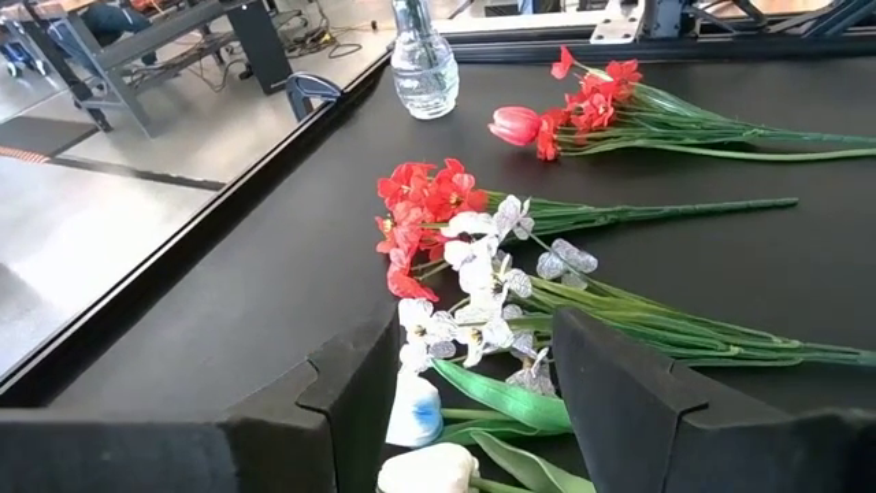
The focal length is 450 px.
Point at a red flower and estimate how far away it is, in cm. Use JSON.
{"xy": [515, 123], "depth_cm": 40.7}
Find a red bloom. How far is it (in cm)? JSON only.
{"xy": [403, 186], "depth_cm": 36.9}
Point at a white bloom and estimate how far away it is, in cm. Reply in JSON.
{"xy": [435, 470], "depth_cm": 19.3}
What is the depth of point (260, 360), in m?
0.298
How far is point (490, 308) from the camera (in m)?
0.226
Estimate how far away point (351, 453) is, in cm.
6.4
